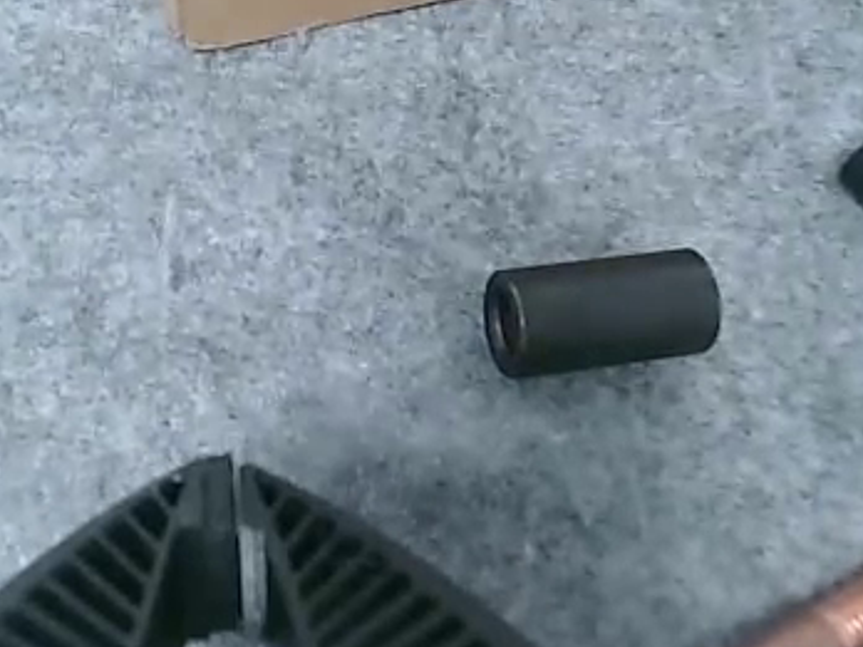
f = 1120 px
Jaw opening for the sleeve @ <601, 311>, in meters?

0.02 meters

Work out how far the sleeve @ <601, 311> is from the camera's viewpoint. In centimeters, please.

18 centimeters

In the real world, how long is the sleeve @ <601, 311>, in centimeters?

4 centimeters

